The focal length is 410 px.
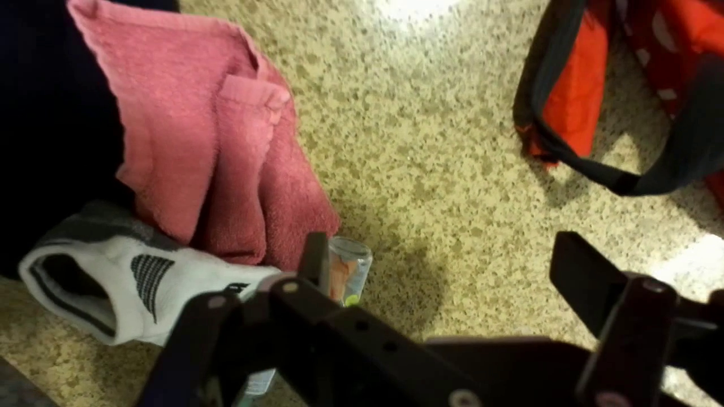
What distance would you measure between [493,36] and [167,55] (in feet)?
0.670

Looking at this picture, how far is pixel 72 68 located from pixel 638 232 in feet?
1.280

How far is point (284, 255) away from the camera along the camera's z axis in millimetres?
283

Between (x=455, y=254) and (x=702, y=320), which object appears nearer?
(x=702, y=320)

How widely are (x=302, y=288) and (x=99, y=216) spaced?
166 millimetres

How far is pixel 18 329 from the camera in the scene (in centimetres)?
31.5

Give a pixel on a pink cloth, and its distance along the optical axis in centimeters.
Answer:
(209, 135), 23.8 centimeters

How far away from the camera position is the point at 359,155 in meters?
0.295

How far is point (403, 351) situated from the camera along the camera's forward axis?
3.30 inches

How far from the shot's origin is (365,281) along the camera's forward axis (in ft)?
1.044

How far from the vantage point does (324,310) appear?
10.3cm

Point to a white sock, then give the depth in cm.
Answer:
(147, 271), 22.3 cm

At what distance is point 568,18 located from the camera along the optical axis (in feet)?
0.837

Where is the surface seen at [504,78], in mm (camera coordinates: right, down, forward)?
(96, -87, 287)

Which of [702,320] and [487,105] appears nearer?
[702,320]

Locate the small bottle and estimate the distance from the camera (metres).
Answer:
(350, 268), 0.278 metres

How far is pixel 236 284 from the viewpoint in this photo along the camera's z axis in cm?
25.9

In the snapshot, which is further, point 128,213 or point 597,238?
point 597,238

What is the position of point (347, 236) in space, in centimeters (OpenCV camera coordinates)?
(-1.3, 2.4, 30.9)

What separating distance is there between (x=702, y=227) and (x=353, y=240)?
271 millimetres
